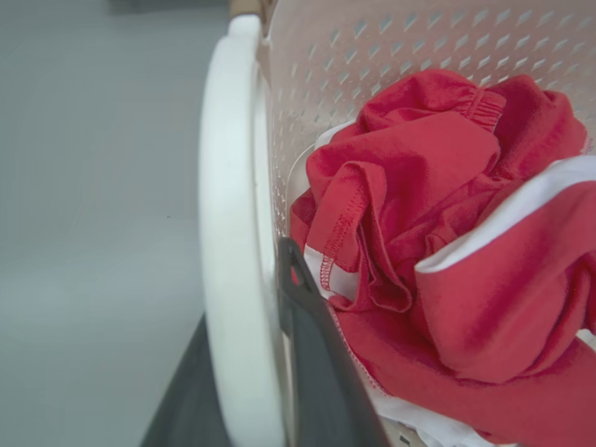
- Let me know the depth of the spot at pixel 7,37. A rough figure will do.
- It's about 0.36 meters away.
- Let me know the depth of the spot at pixel 68,184. A rough figure will do.
- It's about 0.35 meters away.
- Let me know the depth of the spot at pixel 554,134. A rough figure will do.
- It's about 0.16 meters away.
- Let me know the depth of the spot at pixel 13,426. A rough figure will do.
- It's about 0.28 meters away.
- Let me know the depth of the spot at pixel 438,392. A rough figure will do.
- It's about 0.13 meters away.
- Let me know the depth of the spot at pixel 51,385. A rough figure will do.
- It's about 0.30 meters away.
- How far is it from the spot at pixel 13,426 over to the spot at pixel 7,37? A rough figure will do.
- I get 0.50 meters.
- Is the spot at pixel 141,285 more than 0.8 meters from where the picture was taken?
- no
